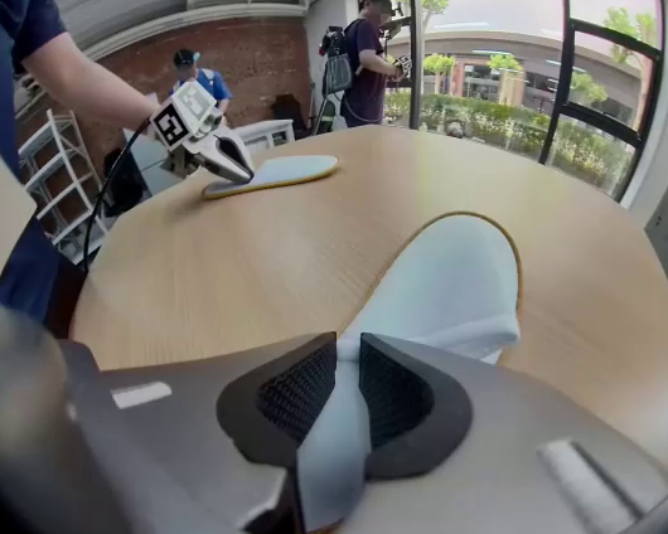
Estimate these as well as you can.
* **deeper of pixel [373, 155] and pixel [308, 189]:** pixel [373, 155]
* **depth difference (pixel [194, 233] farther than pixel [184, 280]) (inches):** 2.3
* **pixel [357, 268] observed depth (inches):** 6.2
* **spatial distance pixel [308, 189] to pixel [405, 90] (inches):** 110.3
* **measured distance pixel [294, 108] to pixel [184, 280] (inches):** 139.4
